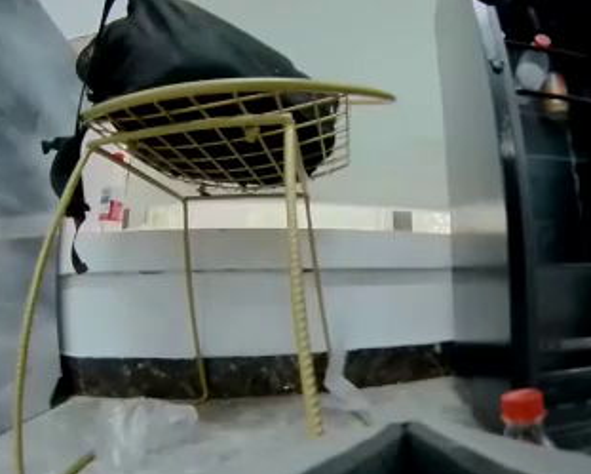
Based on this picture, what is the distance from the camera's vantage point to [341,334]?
0.670 metres

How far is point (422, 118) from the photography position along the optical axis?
989 mm

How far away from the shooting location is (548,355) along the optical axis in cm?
25.8

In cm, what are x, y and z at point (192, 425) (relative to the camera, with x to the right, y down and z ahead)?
(-19.0, 29.9, 43.0)

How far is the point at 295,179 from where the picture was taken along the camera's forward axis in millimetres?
294

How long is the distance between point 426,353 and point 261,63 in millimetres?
709

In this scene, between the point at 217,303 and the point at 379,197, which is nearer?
the point at 217,303

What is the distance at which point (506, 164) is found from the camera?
0.924 feet

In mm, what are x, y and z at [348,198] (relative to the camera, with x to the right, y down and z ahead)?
(169, -128, 936)

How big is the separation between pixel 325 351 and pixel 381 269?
0.246 meters

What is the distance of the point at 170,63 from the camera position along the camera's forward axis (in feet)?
0.998

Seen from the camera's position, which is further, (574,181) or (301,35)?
(301,35)

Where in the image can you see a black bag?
(181, 46)

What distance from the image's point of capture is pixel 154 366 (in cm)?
67.3

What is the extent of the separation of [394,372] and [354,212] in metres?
0.517

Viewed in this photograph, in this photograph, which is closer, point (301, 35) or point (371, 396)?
point (371, 396)

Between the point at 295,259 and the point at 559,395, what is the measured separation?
39.9 cm

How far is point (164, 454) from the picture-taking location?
1.265ft
